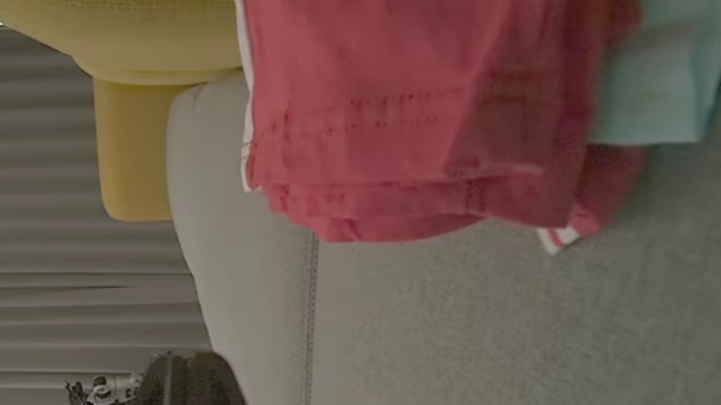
Who is nearer to the camera, the surface at <579, 170> or the surface at <96, 392>? Answer: The surface at <579, 170>.
The surface at <201, 378> or the surface at <339, 296>, farther from camera? Answer: The surface at <339, 296>.
Compute the depth of the surface at <132, 263> in camera coordinates. Measure in mm. Answer: About 3803 mm.
